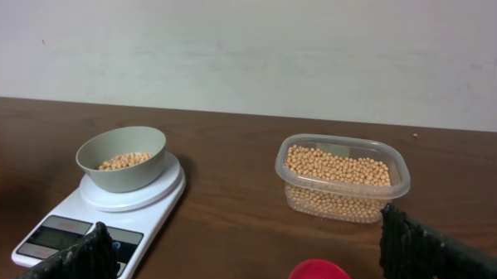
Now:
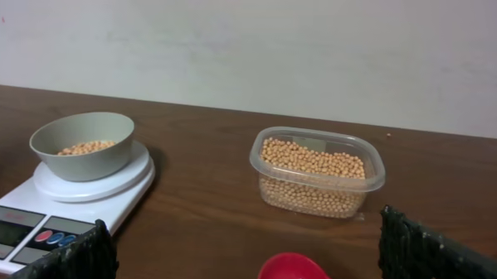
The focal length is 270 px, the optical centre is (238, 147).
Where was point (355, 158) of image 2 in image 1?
[380, 163]
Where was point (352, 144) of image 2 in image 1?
[376, 149]
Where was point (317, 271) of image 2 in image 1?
[343, 277]
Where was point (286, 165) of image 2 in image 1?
[311, 172]
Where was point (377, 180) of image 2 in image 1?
[403, 187]
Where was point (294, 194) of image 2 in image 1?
[320, 201]
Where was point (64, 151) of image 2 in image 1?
[104, 164]
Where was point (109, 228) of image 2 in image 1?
[149, 235]
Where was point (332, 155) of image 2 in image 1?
[356, 160]
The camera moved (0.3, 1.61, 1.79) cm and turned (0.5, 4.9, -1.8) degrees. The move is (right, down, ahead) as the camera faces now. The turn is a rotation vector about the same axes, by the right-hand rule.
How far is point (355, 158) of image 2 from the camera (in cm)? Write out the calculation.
In image 1: (380, 163)
Lens distortion: small
Corrected for the turn = (380, 163) rotated by (-0.5, -4.9, 1.8) degrees = (351, 169)
Disparity in y = 169 - 158 = 11 px
Pixels from centre = 169 - 147 = 22 px
Depth = (focal length * move down - pixels from centre * move ahead) / disparity = (270 * 1.61 - 22 * 1.79) / 11 = (434.7 - 39.38) / 11 = 395.32 / 11 = 35.9 cm
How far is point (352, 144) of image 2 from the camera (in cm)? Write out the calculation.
In image 1: (376, 149)
Lens distortion: small
Corrected for the turn = (376, 149) rotated by (-0.5, -4.9, 1.8) degrees = (348, 155)
Disparity in y = 155 - 144 = 11 px
Pixels from centre = 155 - 147 = 8 px
Depth = (focal length * move down - pixels from centre * move ahead) / disparity = (270 * 1.61 - 8 * 1.79) / 11 = (434.7 - 14.32) / 11 = 420.38 / 11 = 38.2 cm
